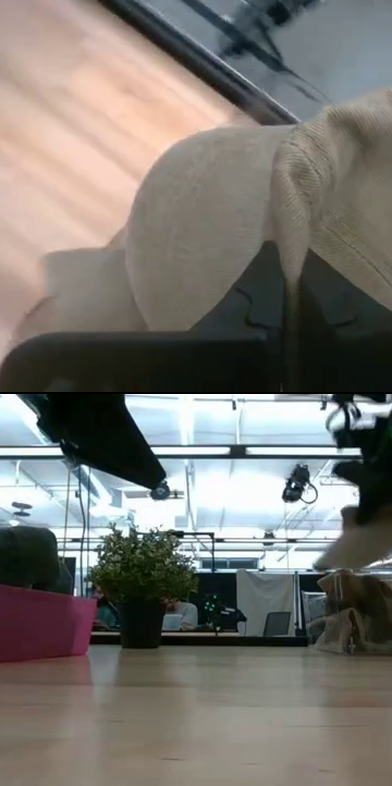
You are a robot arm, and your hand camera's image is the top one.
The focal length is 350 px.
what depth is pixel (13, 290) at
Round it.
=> ~0.28 metres
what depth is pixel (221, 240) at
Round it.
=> ~0.13 metres
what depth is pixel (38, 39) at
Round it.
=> ~0.37 metres
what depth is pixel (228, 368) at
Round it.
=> ~0.04 metres
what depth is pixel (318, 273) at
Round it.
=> ~0.08 metres
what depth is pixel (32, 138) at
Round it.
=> ~0.33 metres
